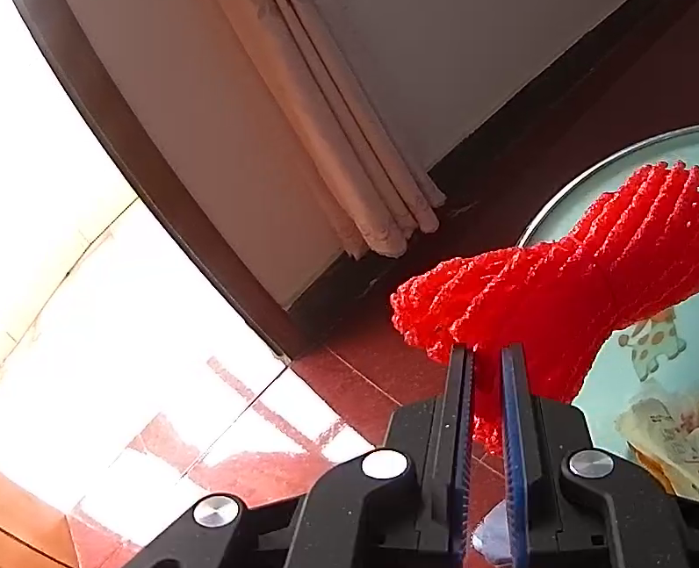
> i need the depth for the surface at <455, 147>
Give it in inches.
Looks like 49.6 inches.
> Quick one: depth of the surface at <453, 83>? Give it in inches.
Roughly 47.0 inches.
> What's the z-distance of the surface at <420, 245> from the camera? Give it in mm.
About 1269 millimeters from the camera.
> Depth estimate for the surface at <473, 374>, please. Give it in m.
About 0.122 meters.
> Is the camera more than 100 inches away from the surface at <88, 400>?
no
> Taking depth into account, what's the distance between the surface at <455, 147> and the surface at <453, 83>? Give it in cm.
They're about 15.7 centimeters apart.
